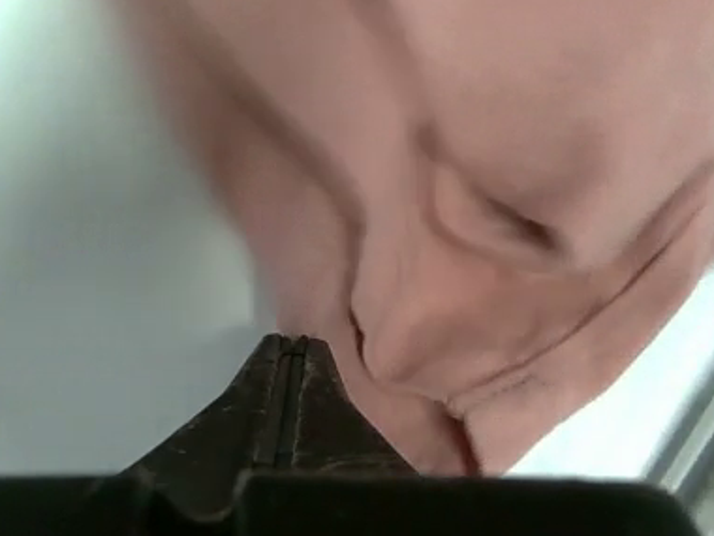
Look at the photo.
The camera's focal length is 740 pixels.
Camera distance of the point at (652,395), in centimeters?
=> 24.6
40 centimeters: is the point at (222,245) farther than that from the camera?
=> No.
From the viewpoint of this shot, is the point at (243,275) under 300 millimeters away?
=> Yes.
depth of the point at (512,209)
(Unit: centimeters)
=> 17.9
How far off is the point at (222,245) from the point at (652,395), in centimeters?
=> 15.9
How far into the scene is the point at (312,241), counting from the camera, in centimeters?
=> 16.5
